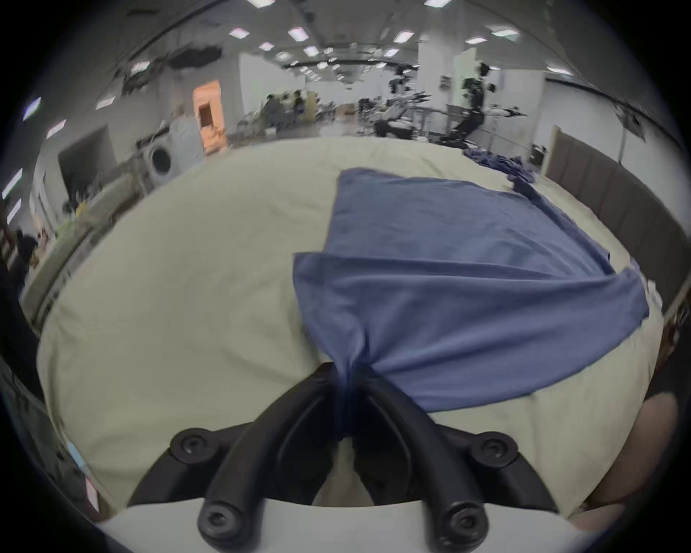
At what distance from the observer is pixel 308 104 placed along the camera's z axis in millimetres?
5255

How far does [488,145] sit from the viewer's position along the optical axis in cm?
244.7

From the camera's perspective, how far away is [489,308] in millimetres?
163

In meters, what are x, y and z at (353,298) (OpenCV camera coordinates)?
(0.007, 0.017, 0.170)

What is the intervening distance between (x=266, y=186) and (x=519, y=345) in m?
0.426

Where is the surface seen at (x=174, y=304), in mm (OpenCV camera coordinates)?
(-162, 25, 149)

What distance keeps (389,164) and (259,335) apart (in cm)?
44.2

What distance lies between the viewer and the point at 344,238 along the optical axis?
0.212 metres

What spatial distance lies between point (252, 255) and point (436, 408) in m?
0.209

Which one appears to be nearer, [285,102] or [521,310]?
[521,310]

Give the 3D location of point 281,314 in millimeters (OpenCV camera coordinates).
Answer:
(-47, 27, 145)

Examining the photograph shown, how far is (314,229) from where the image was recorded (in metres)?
0.222

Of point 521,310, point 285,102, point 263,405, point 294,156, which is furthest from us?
point 285,102

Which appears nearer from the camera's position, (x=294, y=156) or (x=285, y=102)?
(x=294, y=156)

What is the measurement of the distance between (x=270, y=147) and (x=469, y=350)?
85.6 cm

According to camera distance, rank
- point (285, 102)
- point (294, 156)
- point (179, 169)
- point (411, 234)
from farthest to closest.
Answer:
point (285, 102)
point (179, 169)
point (294, 156)
point (411, 234)

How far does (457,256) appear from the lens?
21.2 centimetres

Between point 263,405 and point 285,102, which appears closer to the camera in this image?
point 263,405

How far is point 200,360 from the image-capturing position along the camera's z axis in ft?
0.376

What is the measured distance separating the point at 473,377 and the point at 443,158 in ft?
2.173

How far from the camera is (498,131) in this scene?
2087 mm

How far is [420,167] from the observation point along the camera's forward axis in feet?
1.378

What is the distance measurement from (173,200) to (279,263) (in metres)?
0.427
